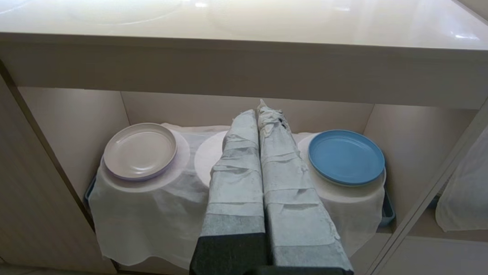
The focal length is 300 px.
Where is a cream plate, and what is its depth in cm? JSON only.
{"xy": [139, 150], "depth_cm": 81.4}
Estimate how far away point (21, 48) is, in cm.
45.4
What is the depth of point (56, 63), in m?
0.47
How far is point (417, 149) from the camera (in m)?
0.65
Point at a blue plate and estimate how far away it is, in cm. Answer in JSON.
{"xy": [345, 155], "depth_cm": 80.1}
